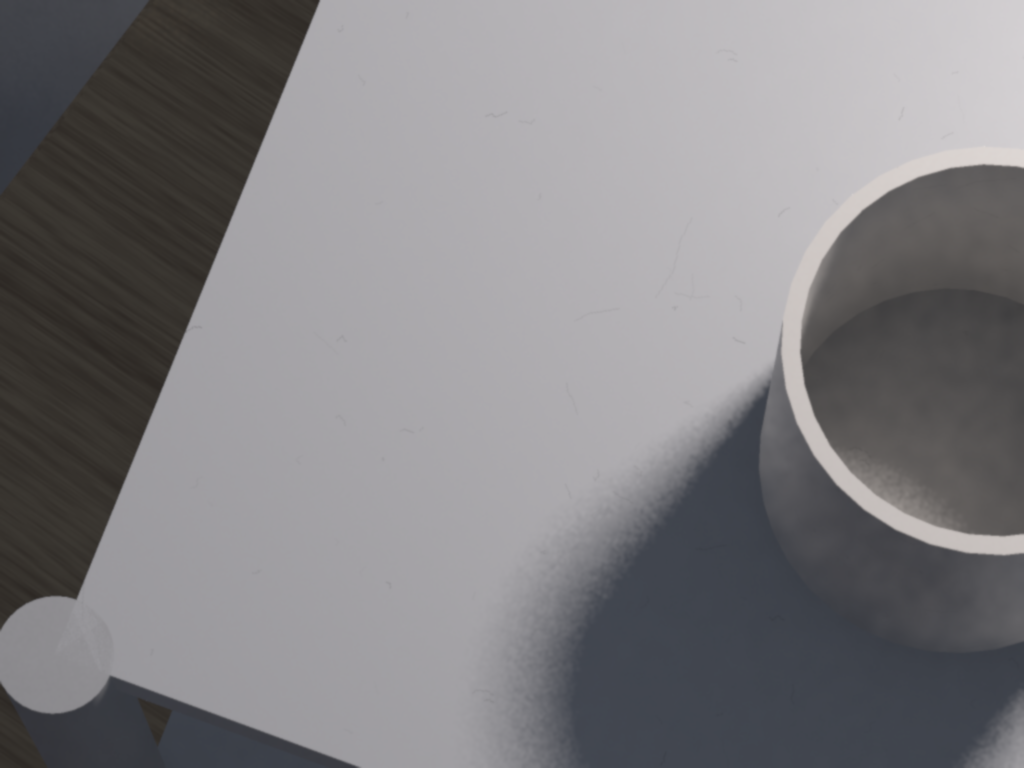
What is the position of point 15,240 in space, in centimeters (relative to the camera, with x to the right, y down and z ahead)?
(-14.5, -4.2, 134.7)

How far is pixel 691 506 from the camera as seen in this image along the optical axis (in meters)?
0.815

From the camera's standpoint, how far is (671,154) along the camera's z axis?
32.78 inches

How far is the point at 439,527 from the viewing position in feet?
2.673

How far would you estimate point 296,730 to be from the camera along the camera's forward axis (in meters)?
0.805

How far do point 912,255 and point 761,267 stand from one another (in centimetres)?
3.8

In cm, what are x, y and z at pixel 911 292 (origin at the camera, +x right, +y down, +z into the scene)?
(7.1, -1.6, 82.1)

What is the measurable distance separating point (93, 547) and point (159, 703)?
1.670ft

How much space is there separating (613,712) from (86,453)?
21.42 inches

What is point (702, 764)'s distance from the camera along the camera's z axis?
803mm

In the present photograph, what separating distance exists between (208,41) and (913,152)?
0.558 metres

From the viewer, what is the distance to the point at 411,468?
81.7 cm

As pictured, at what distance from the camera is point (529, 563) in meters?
0.813

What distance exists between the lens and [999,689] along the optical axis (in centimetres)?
80.7

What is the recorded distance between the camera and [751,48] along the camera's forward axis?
0.838 m

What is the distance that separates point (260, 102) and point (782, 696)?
0.581 metres

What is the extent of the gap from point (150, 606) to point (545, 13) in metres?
0.130

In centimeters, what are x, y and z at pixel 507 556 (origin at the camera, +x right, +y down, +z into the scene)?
(-0.1, 3.0, 81.3)
